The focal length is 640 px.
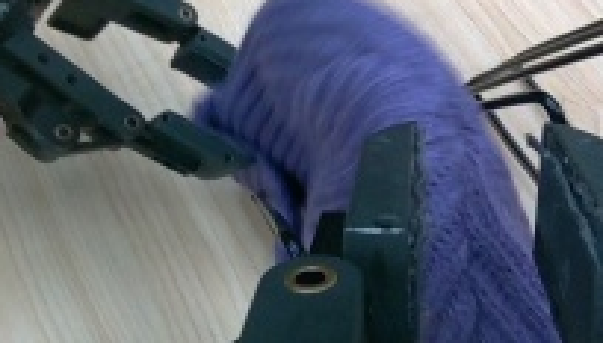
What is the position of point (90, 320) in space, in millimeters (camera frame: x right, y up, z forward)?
(-92, -67, 316)

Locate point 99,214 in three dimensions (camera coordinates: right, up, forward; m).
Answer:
(-0.095, -0.020, 0.338)

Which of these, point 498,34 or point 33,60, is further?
point 498,34

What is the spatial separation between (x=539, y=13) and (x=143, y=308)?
26.0 centimetres

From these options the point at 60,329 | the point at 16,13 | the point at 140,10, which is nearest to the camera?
the point at 16,13

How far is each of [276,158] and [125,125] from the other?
5.2cm

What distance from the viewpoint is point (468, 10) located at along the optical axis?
35.8cm

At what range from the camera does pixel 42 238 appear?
33.7cm

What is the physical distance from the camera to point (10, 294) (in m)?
0.326

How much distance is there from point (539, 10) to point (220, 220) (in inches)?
8.34

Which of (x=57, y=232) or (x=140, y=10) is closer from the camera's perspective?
(x=140, y=10)

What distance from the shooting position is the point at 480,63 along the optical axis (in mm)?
343

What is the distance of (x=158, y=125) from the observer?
23.7 centimetres

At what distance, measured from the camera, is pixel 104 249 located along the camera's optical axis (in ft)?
1.081

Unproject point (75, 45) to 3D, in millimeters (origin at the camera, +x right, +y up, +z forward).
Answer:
(-123, 71, 386)

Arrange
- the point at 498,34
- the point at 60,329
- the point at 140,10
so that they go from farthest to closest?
the point at 498,34 → the point at 60,329 → the point at 140,10

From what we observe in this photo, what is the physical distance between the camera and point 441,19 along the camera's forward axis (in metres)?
0.358

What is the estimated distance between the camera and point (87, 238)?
13.13 inches

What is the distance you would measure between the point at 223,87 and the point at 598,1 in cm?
23.1

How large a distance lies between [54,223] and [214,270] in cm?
8.3

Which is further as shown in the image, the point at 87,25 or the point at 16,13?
the point at 87,25

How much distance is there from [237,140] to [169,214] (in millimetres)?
95

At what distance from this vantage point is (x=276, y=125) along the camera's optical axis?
227 mm
